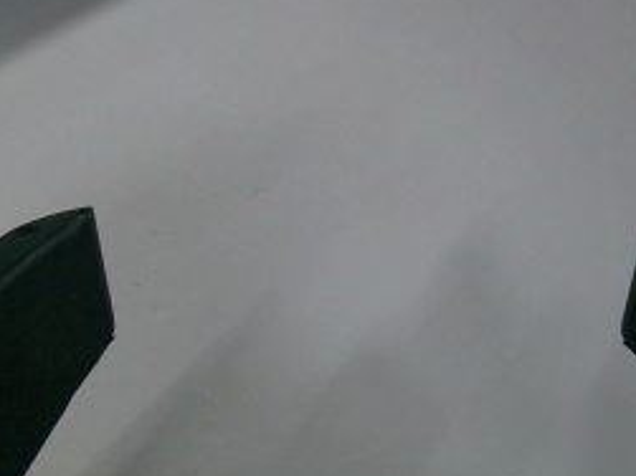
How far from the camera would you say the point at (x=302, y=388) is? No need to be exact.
Roughly 0.13m from the viewpoint.
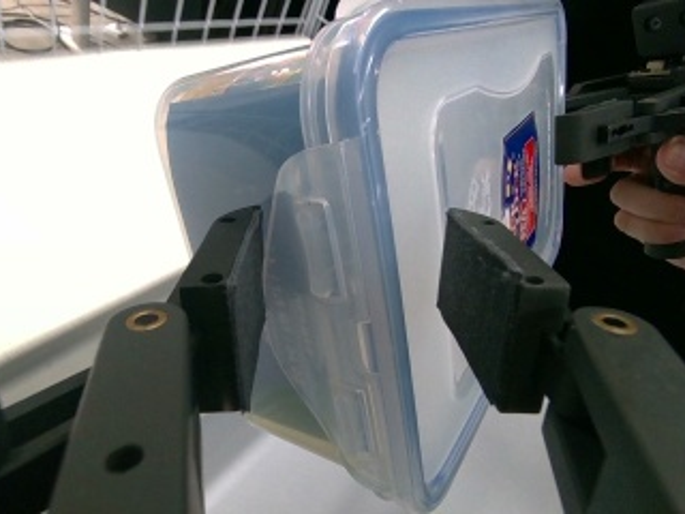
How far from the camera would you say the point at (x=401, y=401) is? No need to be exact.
Roughly 0.12m from the viewpoint.
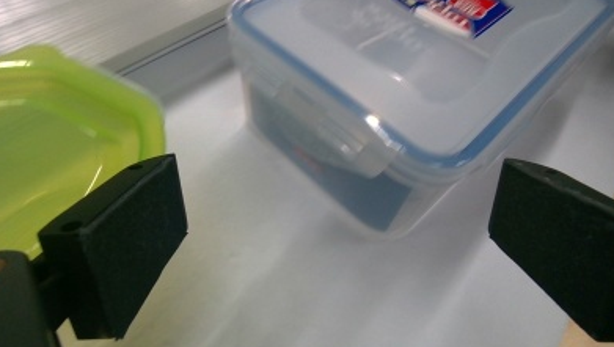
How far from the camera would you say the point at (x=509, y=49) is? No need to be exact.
Roughly 0.15m from the viewpoint.
